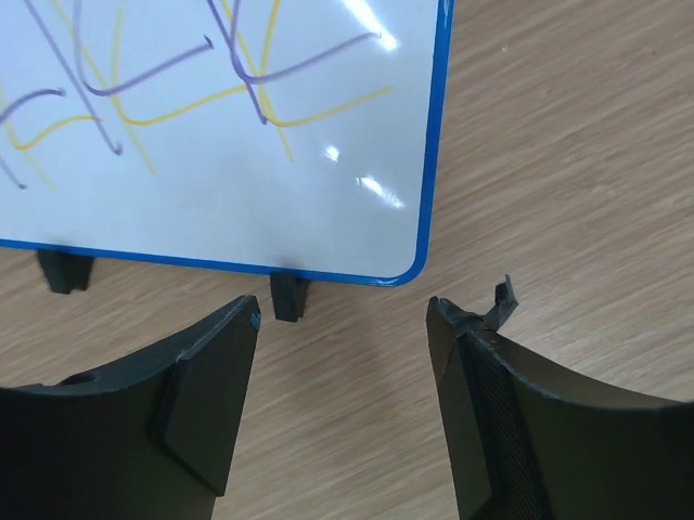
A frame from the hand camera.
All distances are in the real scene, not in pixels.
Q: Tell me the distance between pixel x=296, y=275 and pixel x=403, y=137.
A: 0.094 m
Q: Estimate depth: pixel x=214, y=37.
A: 0.183 m
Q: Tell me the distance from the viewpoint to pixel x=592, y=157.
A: 0.247 m
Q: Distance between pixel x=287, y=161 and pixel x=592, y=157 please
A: 0.178 m
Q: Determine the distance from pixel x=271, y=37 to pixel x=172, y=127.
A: 0.067 m
